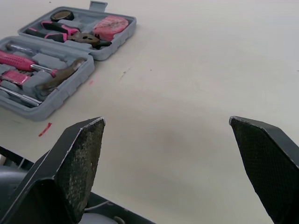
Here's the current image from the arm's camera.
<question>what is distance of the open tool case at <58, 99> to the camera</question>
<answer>228 millimeters</answer>
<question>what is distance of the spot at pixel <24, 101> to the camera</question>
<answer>231 millimeters</answer>
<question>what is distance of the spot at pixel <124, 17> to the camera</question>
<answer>345 millimeters</answer>
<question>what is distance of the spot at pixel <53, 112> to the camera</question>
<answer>235 millimeters</answer>
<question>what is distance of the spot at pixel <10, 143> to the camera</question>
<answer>207 millimeters</answer>
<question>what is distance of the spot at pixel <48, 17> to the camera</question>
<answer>371 millimeters</answer>
